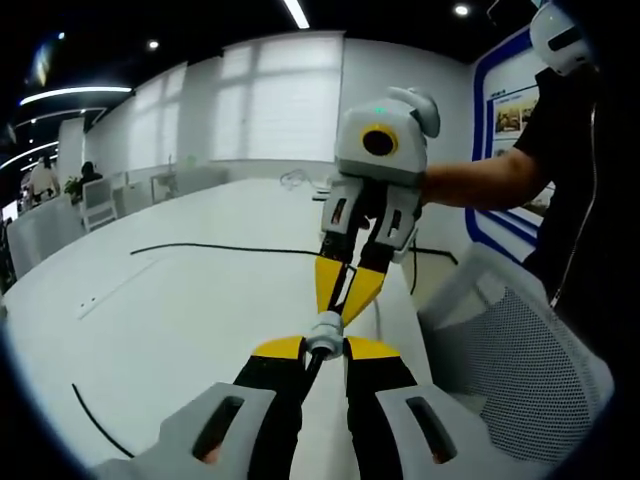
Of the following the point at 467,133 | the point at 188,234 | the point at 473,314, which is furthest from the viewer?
the point at 467,133

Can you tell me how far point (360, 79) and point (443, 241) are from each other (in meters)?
2.209

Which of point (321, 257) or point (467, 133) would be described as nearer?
point (321, 257)

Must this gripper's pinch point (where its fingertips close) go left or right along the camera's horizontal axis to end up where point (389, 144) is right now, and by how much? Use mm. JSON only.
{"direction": "right", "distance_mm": 46}

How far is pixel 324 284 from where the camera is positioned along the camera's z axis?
15.1 cm

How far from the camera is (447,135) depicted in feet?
6.298

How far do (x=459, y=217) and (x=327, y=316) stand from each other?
104.99 inches

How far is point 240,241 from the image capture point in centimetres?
55.6

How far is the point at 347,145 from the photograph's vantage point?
15.7 centimetres

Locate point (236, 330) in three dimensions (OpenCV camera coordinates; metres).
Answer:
(-0.125, 0.128, 0.270)

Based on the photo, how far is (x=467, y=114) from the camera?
5.736 feet

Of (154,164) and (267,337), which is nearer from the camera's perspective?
(267,337)

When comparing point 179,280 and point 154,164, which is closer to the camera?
point 179,280

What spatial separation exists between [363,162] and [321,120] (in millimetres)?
2380

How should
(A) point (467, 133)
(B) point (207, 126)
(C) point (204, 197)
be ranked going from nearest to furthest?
(C) point (204, 197) → (A) point (467, 133) → (B) point (207, 126)

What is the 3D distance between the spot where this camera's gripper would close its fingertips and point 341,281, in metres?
0.052

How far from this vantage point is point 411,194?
0.169 metres

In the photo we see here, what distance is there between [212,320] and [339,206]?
25.9cm

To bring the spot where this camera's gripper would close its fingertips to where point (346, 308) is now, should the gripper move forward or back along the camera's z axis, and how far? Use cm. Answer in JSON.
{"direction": "forward", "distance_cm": 2.6}

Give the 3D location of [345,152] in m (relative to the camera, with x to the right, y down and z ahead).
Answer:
(0.018, -0.074, 0.164)

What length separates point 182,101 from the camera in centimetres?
217.0

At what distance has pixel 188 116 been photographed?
7.397 feet

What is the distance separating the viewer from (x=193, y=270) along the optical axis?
399 mm

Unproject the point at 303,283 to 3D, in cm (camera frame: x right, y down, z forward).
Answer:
(-3.8, 7.9, 40.2)

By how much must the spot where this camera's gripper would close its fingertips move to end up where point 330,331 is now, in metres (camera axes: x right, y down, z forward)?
(0.001, -0.007, 0.000)

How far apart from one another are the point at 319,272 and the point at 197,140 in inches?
126.41

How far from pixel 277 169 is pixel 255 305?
2.340m
